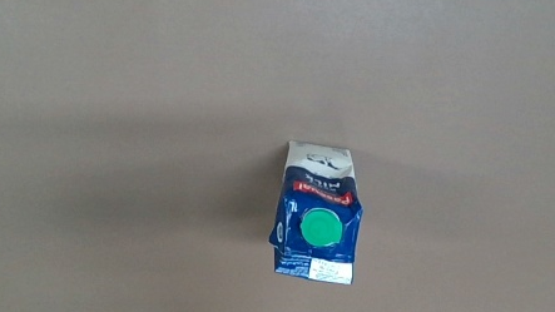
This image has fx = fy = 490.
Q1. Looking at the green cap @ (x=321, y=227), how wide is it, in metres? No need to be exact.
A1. Just about 0.03 m.

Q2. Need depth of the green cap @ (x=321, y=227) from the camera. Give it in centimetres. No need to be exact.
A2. Looks like 41 cm.

